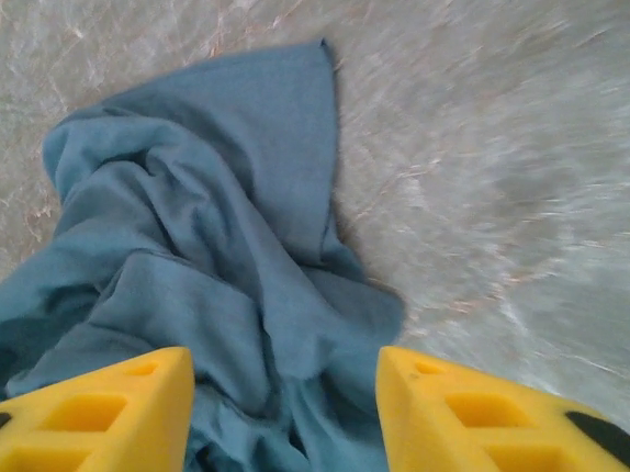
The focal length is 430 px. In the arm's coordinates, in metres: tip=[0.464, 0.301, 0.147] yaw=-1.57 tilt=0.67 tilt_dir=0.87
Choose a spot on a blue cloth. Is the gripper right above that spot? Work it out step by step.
Blue cloth: pixel (194, 240)
Spot straight below the gripper: (422, 271)
Offset right in the picture: about -0.098 m
Offset up in the picture: about 0.013 m
Picture right, in the arm's axes = (cos(yaw), sin(yaw)) = (cos(-1.57), sin(-1.57)) = (0.001, -1.000)
Picture up, in the arm's axes = (-sin(yaw), cos(yaw)) = (1.000, 0.001)
Move = offset right * picture right + offset up * picture up = -0.098 * (0.001, -1.000) + 0.013 * (1.000, 0.001) = (0.013, 0.098) m
Goal = tip + move = (0.464, 0.301) + (0.013, 0.098) = (0.477, 0.399) m
Length of the move = sqrt(0.013^2 + 0.098^2) = 0.099 m
Lined up (within 0.02 m)? 0.099 >= 0.02, so no
